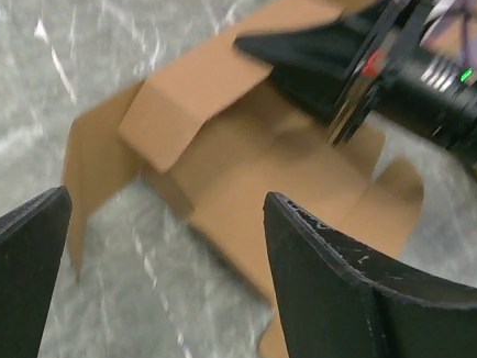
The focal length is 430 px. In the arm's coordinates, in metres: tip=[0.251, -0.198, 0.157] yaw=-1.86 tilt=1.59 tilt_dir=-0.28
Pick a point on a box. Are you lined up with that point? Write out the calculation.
Box: pixel (261, 154)
Spot straight below the gripper: (78, 328)
Offset right in the picture: about 0.132 m
Offset up in the picture: about 0.162 m
Picture right, in the arm's axes = (cos(yaw), sin(yaw)) = (cos(-1.86), sin(-1.86)) = (-0.285, -0.958)
Picture up, in the arm's axes = (-sin(yaw), cos(yaw)) = (0.958, -0.285)
Move = offset right * picture right + offset up * picture up = 0.132 * (-0.285, -0.958) + 0.162 * (0.958, -0.285) = (0.118, -0.173) m
Goal = tip + move = (0.251, -0.198) + (0.118, -0.173) = (0.369, -0.371) m
Distance to move = sqrt(0.118^2 + (-0.173)^2) = 0.209 m
Lined up (within 0.02 m)? 0.209 >= 0.02, so no
